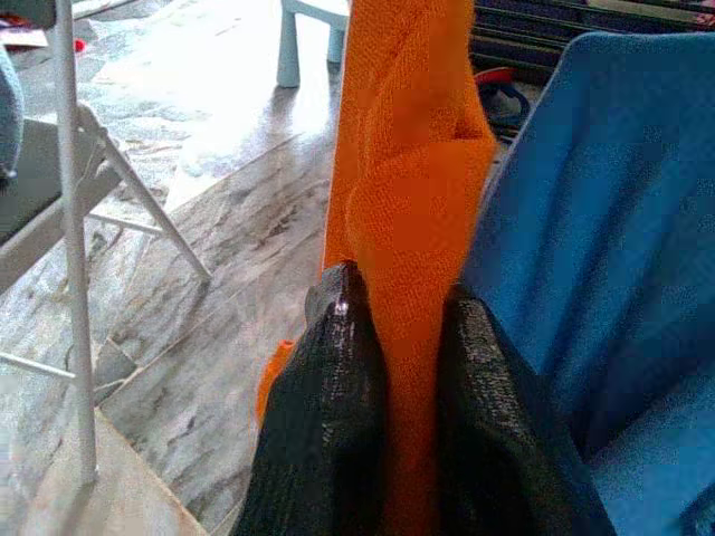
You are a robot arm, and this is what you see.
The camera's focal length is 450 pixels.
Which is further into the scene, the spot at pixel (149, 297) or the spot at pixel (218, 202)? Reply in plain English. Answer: In this photo, of the spot at pixel (149, 297) and the spot at pixel (218, 202), the more distant one is the spot at pixel (218, 202).
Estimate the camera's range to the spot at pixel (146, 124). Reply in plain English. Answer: The camera is separated from the spot at pixel (146, 124) by 1330 millimeters.
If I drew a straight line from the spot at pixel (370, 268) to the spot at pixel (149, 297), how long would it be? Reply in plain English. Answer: Measured in 3D, the distance from the spot at pixel (370, 268) to the spot at pixel (149, 297) is 982 millimeters.
